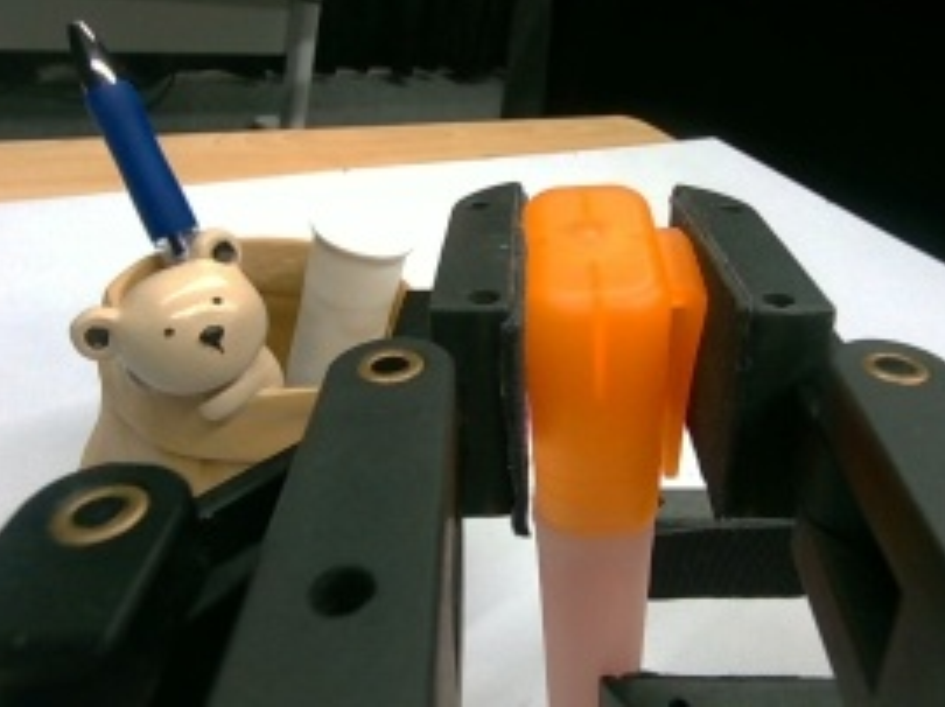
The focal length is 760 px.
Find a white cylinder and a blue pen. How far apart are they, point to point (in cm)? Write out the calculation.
White cylinder: pixel (355, 264), depth ~ 18.9 cm
Blue pen: pixel (113, 99), depth ~ 18.1 cm
Gap across the image ~ 6.8 cm
Depth gap = 18.9 - 18.1 = 0.8 cm
Straight-line distance = sqrt(gap across the image**2 + depth gap**2) = sqrt(6.8**2 + 0.8**2) = 6.8 cm
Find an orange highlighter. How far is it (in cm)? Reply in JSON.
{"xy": [617, 295], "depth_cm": 8.8}
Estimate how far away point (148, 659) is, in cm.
5.4
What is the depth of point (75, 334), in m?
0.144
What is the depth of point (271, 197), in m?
0.398
